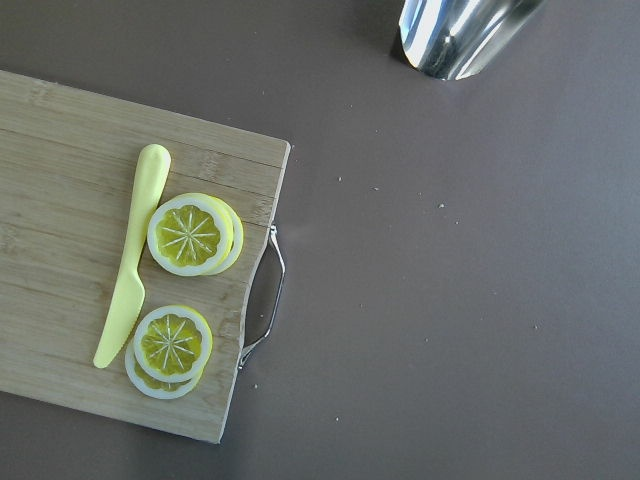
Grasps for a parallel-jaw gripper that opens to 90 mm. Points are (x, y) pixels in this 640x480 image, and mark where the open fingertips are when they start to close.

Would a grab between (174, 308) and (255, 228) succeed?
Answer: No

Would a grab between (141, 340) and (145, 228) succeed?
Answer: No

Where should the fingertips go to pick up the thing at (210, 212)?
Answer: [[193, 179], [200, 288]]

